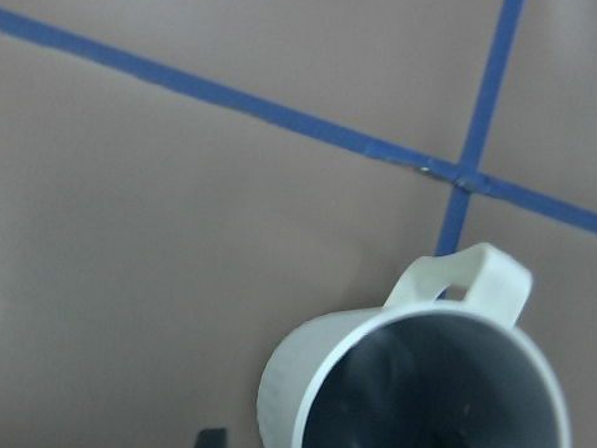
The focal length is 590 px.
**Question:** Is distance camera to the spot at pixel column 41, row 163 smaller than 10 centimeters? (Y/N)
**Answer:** N

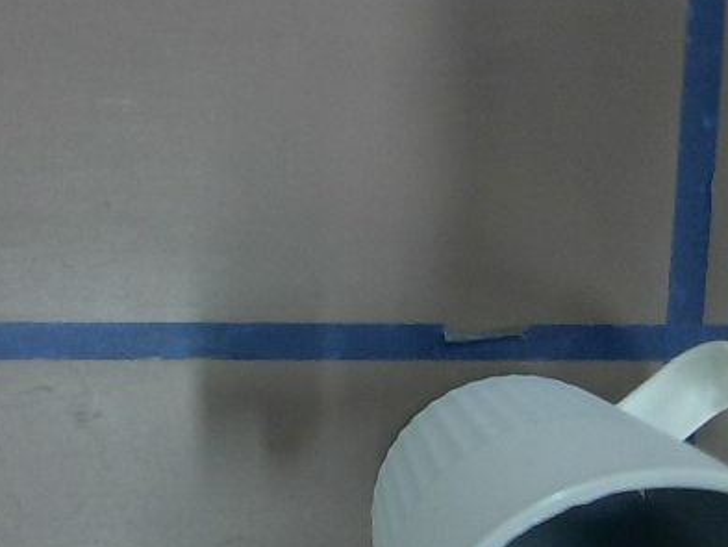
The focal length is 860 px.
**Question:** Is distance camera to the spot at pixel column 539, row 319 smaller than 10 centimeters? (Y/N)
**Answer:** N

